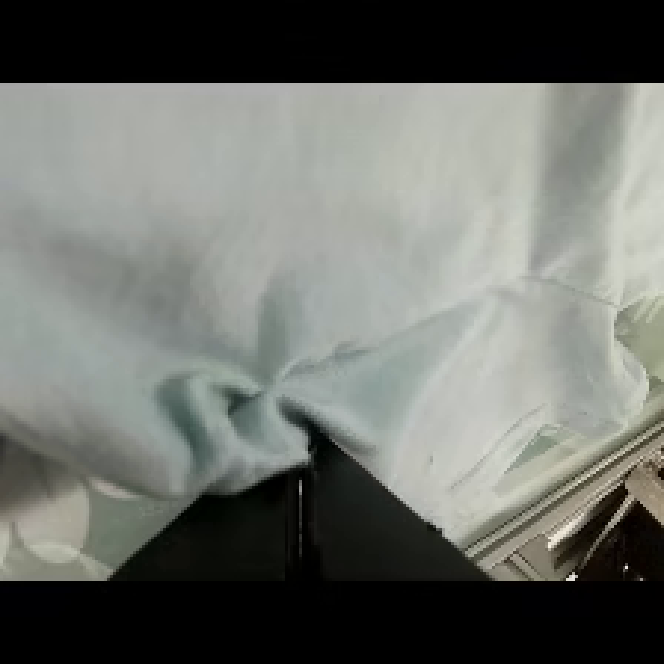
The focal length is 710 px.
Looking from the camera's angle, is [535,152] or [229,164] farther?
[535,152]

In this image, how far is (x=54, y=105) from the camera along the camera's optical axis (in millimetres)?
96

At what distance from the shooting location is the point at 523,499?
39.4cm

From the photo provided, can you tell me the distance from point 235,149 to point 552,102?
9.8cm

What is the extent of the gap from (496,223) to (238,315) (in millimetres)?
89

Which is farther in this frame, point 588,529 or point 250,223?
point 588,529

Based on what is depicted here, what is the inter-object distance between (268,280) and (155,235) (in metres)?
0.030

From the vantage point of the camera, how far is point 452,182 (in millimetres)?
170

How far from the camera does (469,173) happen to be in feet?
0.568

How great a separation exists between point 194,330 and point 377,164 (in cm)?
5.1

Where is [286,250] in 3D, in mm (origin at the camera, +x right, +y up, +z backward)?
(-5, 19, -142)

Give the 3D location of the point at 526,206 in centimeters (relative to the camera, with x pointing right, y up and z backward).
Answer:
(6.1, 3.9, -20.0)

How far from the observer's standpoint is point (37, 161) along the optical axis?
0.322 ft

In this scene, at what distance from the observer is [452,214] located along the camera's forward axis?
0.177 meters

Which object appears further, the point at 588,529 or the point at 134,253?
the point at 588,529

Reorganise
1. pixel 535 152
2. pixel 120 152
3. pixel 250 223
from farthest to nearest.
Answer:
pixel 535 152, pixel 250 223, pixel 120 152

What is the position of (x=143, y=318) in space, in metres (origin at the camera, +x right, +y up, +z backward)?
(-0.029, 0.004, -0.126)

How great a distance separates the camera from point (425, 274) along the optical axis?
0.598 feet

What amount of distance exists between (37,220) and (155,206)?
0.019 m

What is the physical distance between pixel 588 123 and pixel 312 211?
0.094 metres

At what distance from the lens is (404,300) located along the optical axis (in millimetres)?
182

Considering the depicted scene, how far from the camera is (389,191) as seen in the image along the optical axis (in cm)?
15.5

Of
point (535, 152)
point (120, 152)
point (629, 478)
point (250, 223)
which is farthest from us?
point (629, 478)
